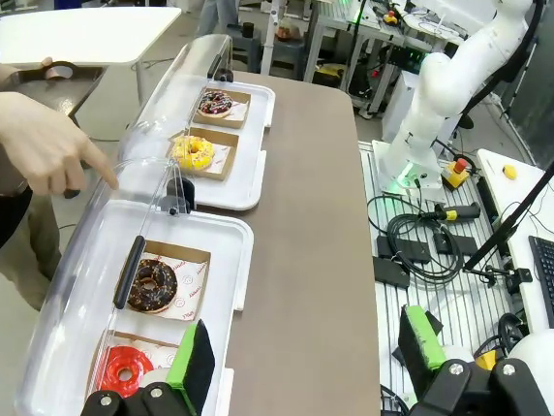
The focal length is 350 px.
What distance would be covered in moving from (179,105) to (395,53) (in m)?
2.135

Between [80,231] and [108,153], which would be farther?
[108,153]

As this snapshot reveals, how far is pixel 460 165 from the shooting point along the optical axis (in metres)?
1.046

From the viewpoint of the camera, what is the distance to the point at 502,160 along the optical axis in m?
1.139

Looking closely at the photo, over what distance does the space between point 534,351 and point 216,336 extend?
1.543ft

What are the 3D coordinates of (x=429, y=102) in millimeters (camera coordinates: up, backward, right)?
(276, -828, 395)

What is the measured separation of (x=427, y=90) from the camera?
0.813 meters

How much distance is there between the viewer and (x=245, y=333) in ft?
1.782

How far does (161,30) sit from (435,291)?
53.94 inches

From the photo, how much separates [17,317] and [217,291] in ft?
4.233

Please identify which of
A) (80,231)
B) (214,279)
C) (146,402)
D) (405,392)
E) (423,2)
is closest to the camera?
(146,402)

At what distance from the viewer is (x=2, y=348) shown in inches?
43.67

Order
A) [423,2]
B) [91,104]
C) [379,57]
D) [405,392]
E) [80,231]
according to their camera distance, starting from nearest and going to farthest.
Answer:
[80,231], [405,392], [423,2], [91,104], [379,57]

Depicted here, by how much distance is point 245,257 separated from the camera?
0.607 metres

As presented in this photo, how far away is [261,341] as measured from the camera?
539 millimetres

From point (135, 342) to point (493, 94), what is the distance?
4.327 m

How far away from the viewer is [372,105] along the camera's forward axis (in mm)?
2569

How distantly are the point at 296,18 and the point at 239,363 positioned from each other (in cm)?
432.4

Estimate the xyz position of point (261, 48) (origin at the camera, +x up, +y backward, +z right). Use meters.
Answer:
(1.206, -2.469, -0.110)

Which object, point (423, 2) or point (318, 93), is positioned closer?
point (318, 93)

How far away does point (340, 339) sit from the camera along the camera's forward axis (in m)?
0.563

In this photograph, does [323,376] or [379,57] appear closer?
[323,376]

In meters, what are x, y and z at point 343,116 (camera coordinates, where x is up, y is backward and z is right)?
(0.261, -0.975, 0.190)
